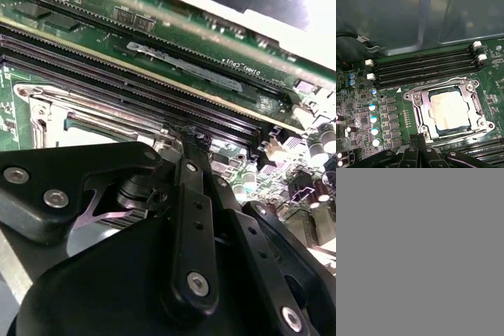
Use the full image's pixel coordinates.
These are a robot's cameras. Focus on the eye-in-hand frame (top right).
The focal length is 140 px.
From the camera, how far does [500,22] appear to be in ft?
0.61

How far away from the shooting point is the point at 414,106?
0.17 m

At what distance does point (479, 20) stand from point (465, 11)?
0.03 meters

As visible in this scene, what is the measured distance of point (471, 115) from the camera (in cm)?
17.2

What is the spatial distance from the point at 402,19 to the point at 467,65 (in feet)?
0.35

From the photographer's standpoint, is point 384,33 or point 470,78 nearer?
point 384,33

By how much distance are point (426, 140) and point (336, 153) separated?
4.17 inches

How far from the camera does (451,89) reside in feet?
0.61

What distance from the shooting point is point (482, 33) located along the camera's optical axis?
201 mm

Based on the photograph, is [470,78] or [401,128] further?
[470,78]

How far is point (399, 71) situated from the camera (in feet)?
0.62

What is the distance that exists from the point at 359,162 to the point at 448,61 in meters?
0.16

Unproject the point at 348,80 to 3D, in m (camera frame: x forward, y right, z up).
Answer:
(0.182, -0.097, 0.004)

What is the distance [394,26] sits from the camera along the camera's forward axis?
15.1 cm

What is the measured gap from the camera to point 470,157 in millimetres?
102

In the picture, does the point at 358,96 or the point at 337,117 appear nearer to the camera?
the point at 337,117

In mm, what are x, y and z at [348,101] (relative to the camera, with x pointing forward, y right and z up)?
(173, -93, -22)
